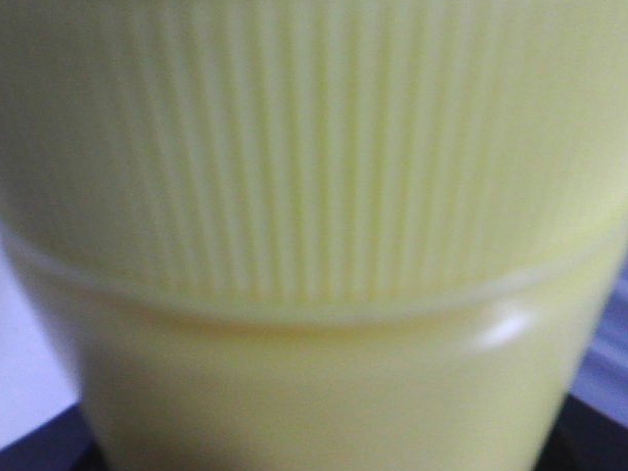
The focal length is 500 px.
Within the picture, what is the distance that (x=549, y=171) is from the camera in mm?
96

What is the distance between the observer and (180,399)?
71 millimetres

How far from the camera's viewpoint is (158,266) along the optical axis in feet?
0.300

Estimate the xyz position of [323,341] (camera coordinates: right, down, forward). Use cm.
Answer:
(0.1, 1.6, 7.7)

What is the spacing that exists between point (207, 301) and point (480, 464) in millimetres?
54

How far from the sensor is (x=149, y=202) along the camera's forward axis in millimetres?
76

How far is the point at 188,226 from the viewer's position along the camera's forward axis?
0.085 meters

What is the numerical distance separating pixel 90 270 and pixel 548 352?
9.5 centimetres

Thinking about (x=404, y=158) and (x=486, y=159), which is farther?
(x=486, y=159)

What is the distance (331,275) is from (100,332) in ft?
0.130

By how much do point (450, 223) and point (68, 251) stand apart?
81mm

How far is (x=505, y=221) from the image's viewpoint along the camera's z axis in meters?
0.115

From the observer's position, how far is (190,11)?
3.37 inches

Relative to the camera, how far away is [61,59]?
0.089 metres

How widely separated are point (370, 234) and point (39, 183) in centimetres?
7.1

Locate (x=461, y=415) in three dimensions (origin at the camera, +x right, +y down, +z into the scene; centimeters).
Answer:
(2.1, 2.5, 7.2)

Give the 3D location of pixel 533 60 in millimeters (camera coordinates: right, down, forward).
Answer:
(35, -28, 80)

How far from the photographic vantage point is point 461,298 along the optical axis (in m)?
0.114

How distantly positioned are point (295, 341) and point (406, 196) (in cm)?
2.7
